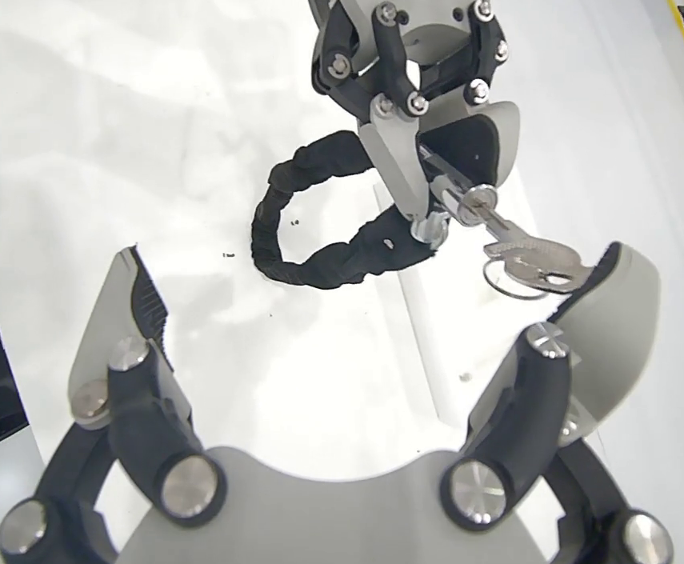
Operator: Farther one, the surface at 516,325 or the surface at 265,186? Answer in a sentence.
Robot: The farther one is the surface at 516,325.
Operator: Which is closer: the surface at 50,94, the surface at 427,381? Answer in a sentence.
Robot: That would be the surface at 50,94.
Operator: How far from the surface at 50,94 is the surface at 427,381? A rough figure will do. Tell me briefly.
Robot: Around 0.52 m.
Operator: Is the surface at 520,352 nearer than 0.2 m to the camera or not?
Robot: Yes.
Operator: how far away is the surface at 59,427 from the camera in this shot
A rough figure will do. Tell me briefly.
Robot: Estimated at 0.35 m.
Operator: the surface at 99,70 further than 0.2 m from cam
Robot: Yes.
